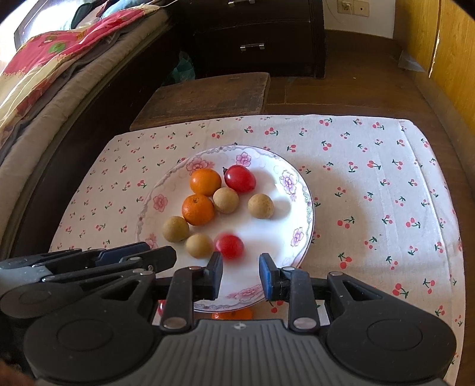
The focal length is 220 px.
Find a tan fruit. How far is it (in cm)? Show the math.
Location: (199, 245)
Opposite edges: (199, 233), (199, 258)
Span in the image = 258 − 233 = 25 px
Real span ≈ 2.4 cm
Distance = focal length × real span / span in the image = 220 × 2.4 / 25 = 21.1 cm
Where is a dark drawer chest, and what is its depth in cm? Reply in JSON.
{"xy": [255, 39], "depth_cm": 64.1}
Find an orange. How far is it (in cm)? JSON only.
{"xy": [233, 314], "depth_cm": 16.9}
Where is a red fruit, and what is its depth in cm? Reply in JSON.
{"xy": [229, 246], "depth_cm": 20.1}
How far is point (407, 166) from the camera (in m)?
0.217
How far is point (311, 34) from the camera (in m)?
0.583
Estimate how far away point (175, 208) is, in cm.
25.1
